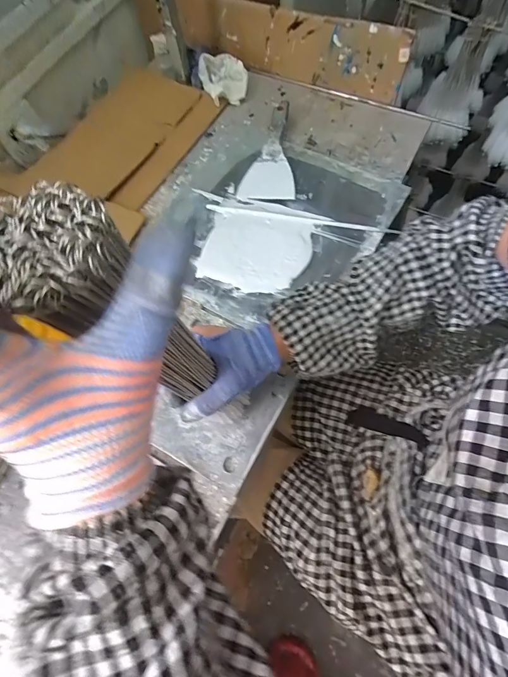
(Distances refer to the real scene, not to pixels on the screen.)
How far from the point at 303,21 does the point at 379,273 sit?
1.778 ft

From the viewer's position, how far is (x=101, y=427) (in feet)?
0.480

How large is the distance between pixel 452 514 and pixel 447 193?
1.217 m

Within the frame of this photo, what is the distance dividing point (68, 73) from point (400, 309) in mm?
774

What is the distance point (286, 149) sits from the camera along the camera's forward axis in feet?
2.082

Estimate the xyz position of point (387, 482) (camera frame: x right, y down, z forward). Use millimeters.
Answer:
(164, 178, 442)

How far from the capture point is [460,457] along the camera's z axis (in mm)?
256

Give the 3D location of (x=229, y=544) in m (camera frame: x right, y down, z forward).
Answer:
(-0.070, 0.577, 1.006)

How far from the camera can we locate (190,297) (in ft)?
1.777

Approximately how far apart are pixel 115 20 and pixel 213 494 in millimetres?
935

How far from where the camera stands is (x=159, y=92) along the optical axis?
2.179 ft

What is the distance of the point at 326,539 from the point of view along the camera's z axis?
18.68 inches

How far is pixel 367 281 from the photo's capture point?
0.374 m

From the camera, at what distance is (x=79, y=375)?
13.8 cm

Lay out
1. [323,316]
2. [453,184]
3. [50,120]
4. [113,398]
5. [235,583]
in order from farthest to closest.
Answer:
1. [453,184]
2. [235,583]
3. [50,120]
4. [323,316]
5. [113,398]

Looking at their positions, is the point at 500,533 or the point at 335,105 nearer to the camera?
the point at 500,533

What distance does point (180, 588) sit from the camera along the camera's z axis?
17.3cm

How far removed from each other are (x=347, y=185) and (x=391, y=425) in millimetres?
395

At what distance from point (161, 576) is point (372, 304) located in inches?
11.47

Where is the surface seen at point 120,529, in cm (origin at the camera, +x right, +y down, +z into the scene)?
(-5.8, 8.4, 15.7)

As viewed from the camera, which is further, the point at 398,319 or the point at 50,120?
the point at 50,120

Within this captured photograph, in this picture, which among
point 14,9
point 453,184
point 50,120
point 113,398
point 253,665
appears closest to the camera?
point 113,398

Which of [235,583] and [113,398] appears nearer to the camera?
[113,398]
